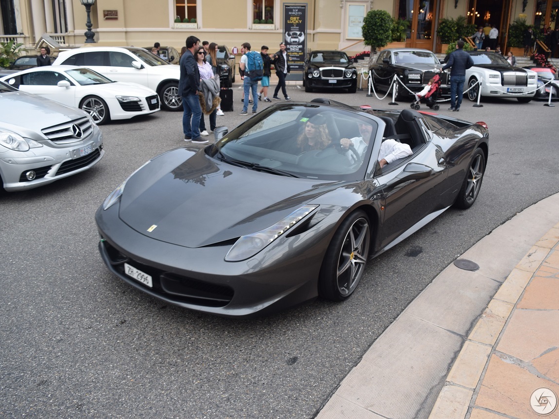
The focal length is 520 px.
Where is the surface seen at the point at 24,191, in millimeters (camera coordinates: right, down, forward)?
(-3027, -215, 6249)

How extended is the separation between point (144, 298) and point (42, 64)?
16.4m

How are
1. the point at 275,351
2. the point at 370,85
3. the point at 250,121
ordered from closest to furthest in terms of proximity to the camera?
1. the point at 275,351
2. the point at 250,121
3. the point at 370,85

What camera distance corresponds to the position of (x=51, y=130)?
20.0ft

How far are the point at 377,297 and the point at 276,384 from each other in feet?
4.31

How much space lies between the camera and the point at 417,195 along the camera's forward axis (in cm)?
454

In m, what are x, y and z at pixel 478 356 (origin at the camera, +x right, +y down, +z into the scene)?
(1.24, 0.91, 3.23)

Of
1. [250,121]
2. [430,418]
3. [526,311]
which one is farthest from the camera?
[250,121]

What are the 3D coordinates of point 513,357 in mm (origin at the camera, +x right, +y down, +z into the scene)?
(1448, 916, 3208)

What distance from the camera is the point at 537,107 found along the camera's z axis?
15651mm

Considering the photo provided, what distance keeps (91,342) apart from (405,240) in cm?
303

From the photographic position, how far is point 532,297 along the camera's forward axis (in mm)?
3981

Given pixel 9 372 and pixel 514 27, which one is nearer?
pixel 9 372

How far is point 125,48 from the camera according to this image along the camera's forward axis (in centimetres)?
1408

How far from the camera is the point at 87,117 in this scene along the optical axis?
276 inches

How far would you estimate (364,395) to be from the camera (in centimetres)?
284

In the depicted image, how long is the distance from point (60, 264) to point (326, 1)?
24.9 meters

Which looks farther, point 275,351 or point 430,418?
point 275,351

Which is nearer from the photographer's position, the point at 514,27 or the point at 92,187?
the point at 92,187

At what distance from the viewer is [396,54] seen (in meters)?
17.0

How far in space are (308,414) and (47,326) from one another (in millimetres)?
1795

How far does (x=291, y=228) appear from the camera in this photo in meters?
3.30

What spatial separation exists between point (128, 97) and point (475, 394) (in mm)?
9886
